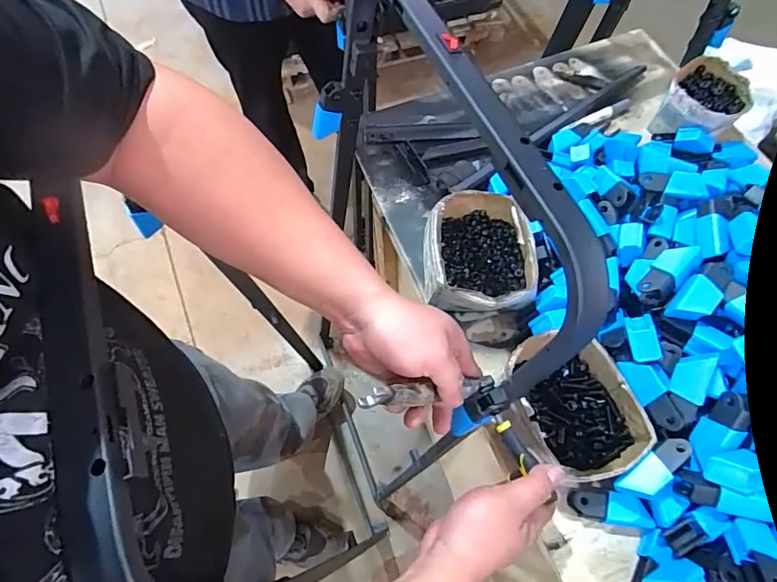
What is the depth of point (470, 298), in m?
0.59
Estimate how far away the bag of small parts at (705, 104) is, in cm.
76.2
